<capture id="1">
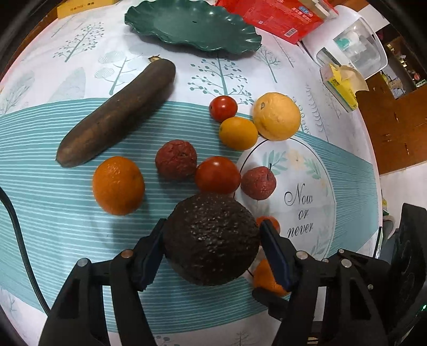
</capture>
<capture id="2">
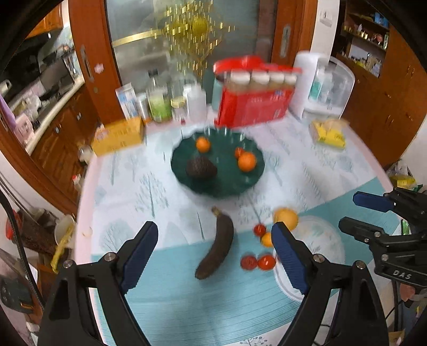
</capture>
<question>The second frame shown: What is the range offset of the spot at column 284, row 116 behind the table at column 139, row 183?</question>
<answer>The depth of the spot at column 284, row 116 exceeds that of the table at column 139, row 183 by 0.165 meters.</answer>
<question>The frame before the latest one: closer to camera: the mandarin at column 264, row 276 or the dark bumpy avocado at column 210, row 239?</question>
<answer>Between the mandarin at column 264, row 276 and the dark bumpy avocado at column 210, row 239, the one closer to the camera is the dark bumpy avocado.</answer>
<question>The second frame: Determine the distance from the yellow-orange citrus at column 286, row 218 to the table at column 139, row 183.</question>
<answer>The direct distance between the yellow-orange citrus at column 286, row 218 and the table at column 139, row 183 works out to 0.351 meters.</answer>
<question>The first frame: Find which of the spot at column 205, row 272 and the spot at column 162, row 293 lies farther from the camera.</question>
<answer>Of the spot at column 205, row 272 and the spot at column 162, row 293, the camera is farther from the spot at column 162, row 293.</answer>
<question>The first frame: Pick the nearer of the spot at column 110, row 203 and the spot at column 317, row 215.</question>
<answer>Comparing the spot at column 110, row 203 with the spot at column 317, row 215, the nearer to the camera is the spot at column 110, row 203.</answer>
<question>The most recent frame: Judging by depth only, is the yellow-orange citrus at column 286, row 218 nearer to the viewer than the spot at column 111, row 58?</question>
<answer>yes</answer>
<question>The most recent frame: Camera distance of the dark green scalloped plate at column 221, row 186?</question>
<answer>The distance from the camera to the dark green scalloped plate at column 221, row 186 comes out to 0.381 meters.</answer>
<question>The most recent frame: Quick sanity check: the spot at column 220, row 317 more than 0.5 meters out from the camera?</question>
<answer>no</answer>
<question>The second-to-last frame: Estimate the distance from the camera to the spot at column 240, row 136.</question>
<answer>The distance from the camera to the spot at column 240, row 136 comes out to 0.134 meters.</answer>
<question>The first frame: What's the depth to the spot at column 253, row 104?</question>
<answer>The distance from the camera to the spot at column 253, row 104 comes out to 0.182 meters.</answer>
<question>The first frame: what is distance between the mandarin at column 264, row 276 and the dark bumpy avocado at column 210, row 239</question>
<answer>The Euclidean distance from the mandarin at column 264, row 276 to the dark bumpy avocado at column 210, row 239 measures 0.081 meters.</answer>
